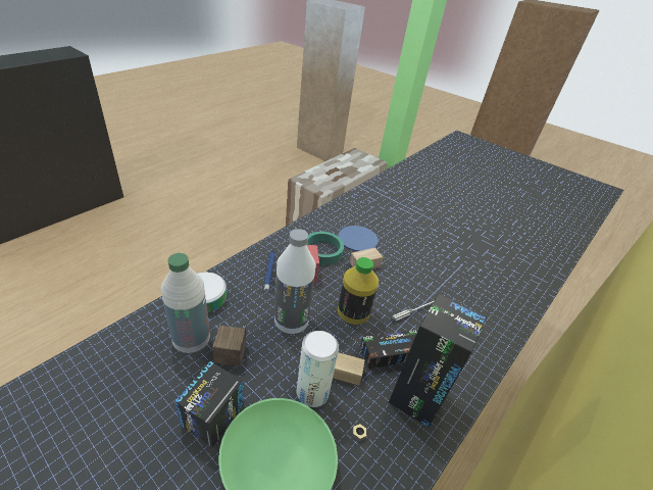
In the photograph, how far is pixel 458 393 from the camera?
0.693 m

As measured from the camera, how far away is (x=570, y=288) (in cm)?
240.6

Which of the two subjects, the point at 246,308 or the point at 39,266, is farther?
the point at 39,266

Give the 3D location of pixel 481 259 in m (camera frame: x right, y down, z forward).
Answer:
(0.362, 0.035, 0.980)

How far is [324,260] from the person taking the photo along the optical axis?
892 mm

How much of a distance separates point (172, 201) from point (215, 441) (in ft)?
7.602

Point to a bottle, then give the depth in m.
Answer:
(294, 284), 0.660 m

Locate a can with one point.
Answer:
(316, 368)

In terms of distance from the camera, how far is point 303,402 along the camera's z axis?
0.632 metres

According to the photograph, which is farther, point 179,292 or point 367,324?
point 367,324

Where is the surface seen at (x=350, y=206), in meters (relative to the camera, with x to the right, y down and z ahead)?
(0.063, -0.104, 1.096)

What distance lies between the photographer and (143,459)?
0.541 metres

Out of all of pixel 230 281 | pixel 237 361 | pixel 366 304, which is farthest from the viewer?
pixel 230 281

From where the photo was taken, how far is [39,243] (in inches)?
85.38

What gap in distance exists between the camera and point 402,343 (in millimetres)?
720

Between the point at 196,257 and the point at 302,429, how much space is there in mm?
1797

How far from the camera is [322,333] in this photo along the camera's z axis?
1.923 feet

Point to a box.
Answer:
(387, 348)

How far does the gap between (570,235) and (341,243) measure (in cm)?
62.5

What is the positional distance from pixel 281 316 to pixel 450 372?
30.4 centimetres
